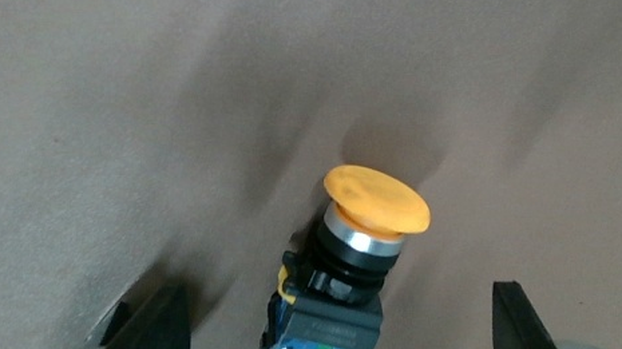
lateral/vertical alignment correction for the yellow button
(A) right by 1.1 centimeters; up by 2.8 centimeters (B) right by 1.1 centimeters; down by 2.8 centimeters
A

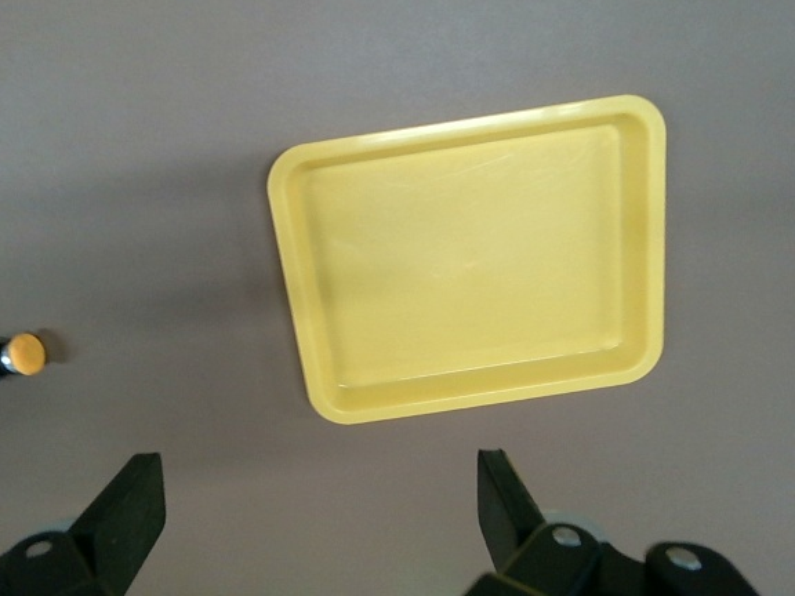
lateral/vertical alignment correction for the yellow tray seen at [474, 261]
(A) right by 12.3 centimeters; up by 2.6 centimeters (B) left by 12.3 centimeters; down by 2.6 centimeters (C) right by 12.3 centimeters; down by 2.6 centimeters (D) left by 12.3 centimeters; up by 2.6 centimeters
A

